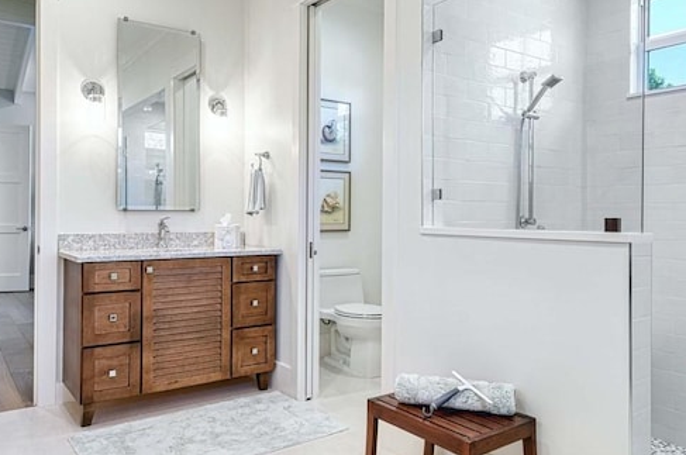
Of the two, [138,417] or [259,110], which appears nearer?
[138,417]

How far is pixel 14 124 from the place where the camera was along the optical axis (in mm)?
7676

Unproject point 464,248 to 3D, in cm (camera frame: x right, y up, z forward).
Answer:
(48, -8, 226)

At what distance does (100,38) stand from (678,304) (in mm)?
3395

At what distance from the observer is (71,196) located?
3207mm

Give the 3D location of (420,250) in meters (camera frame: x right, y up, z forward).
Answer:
(0.33, -0.09, 2.46)

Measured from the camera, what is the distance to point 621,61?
2.21m

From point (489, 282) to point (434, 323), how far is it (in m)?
0.34

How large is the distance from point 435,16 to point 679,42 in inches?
46.7

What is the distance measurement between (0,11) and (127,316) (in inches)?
91.4

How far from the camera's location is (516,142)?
243 centimetres

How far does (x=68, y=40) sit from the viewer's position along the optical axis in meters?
3.17

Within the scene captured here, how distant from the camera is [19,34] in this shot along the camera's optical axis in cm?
570

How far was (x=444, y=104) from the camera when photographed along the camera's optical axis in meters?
2.48

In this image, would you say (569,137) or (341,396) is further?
(341,396)

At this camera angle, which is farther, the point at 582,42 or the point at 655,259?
the point at 655,259

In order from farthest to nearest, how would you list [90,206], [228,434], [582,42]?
1. [90,206]
2. [228,434]
3. [582,42]

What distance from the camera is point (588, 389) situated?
184 cm

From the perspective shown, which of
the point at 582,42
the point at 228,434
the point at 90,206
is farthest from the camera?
the point at 90,206

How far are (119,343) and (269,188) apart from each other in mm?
1257

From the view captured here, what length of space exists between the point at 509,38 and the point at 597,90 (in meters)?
0.47

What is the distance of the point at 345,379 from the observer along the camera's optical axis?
12.2 ft

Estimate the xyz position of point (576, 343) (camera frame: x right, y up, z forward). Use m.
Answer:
(0.75, -0.37, 1.87)
